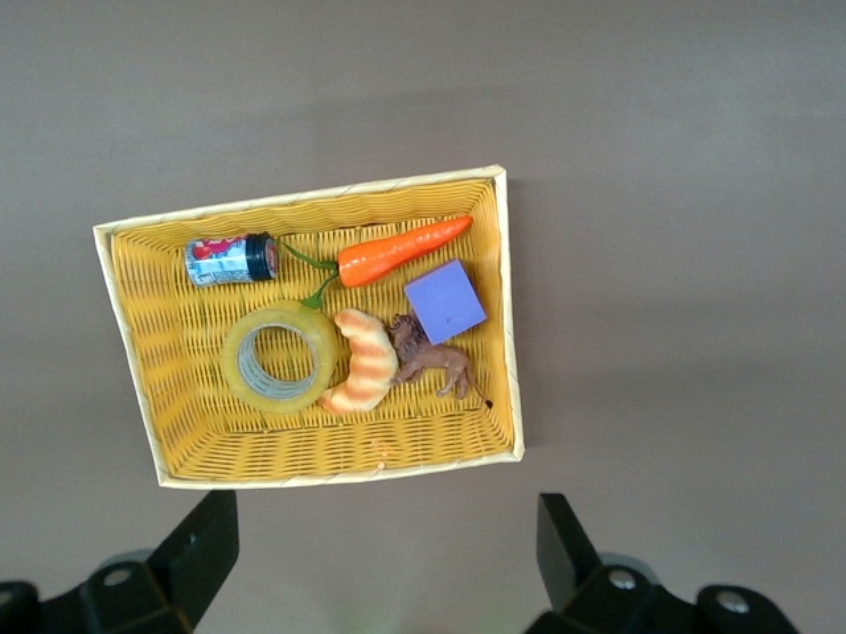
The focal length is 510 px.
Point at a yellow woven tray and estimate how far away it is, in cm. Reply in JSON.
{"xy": [213, 441], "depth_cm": 58.1}
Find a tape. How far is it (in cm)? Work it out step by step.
Pixel: (274, 395)
Endpoints: (230, 331), (330, 381)
Size in pixels = sqrt((330 - 230)^2 + (381 - 331)^2) = 112 px
Real size ≈ 11.0 cm
Depth = focal length * real size / size in pixels = 510 * 11.0 / 112 = 50.1 cm
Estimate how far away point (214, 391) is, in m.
0.58
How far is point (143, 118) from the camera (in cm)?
51.9
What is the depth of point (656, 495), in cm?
59.5
